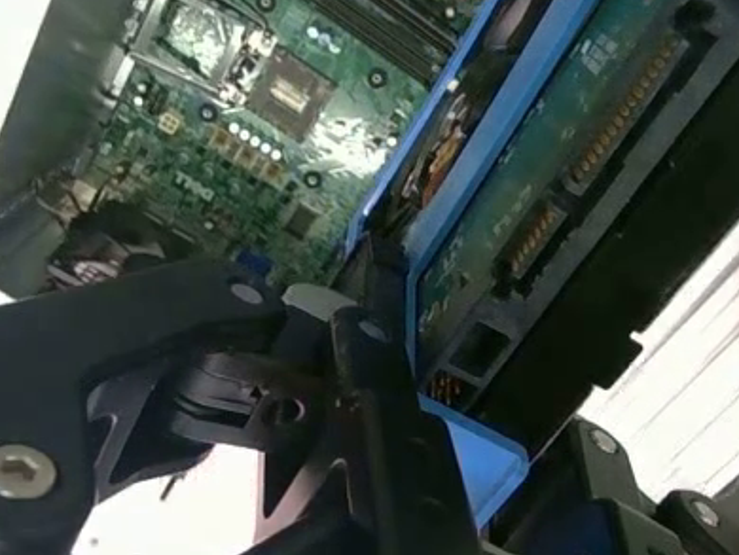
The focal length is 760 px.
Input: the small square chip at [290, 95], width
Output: 4.0 cm
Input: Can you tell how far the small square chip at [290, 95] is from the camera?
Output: 44.7 cm
